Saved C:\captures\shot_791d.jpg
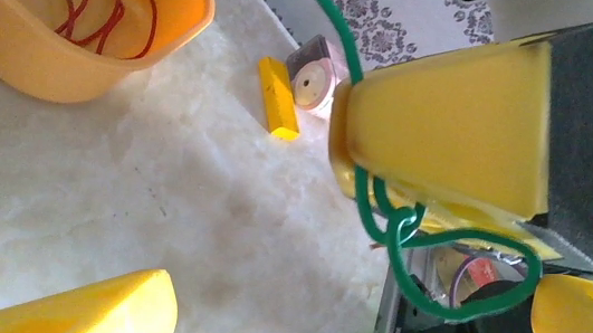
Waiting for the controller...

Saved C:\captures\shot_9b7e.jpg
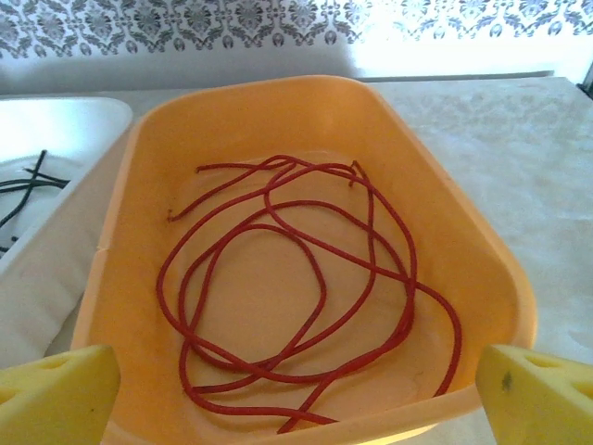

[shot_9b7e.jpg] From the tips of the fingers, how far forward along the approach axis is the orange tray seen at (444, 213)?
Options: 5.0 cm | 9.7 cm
9.7 cm
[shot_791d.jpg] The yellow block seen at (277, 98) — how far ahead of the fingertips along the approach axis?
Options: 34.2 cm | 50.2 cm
34.2 cm
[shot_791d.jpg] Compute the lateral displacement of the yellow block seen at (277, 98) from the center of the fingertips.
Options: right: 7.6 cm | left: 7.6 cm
left: 7.6 cm
